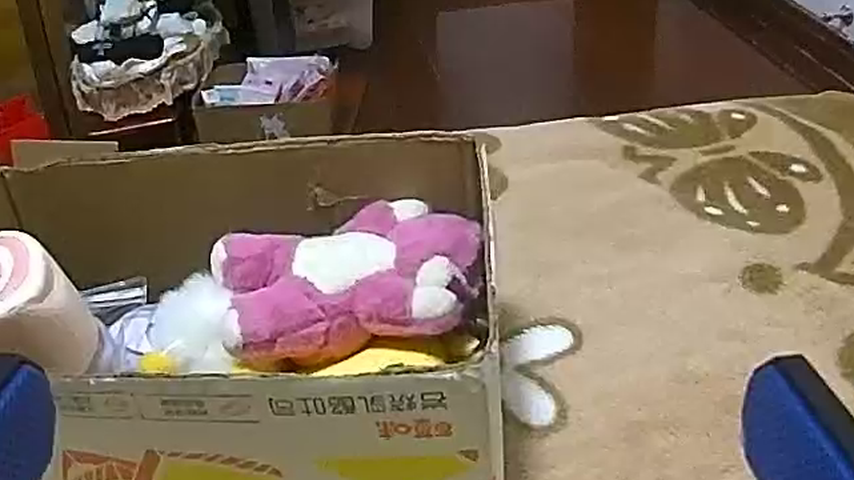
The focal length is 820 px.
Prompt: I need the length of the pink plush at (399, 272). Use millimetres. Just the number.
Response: 105

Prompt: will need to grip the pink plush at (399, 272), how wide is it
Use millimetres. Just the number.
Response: 48

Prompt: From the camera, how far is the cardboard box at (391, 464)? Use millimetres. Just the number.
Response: 258

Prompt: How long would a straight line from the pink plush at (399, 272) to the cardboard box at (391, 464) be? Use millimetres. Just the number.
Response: 88

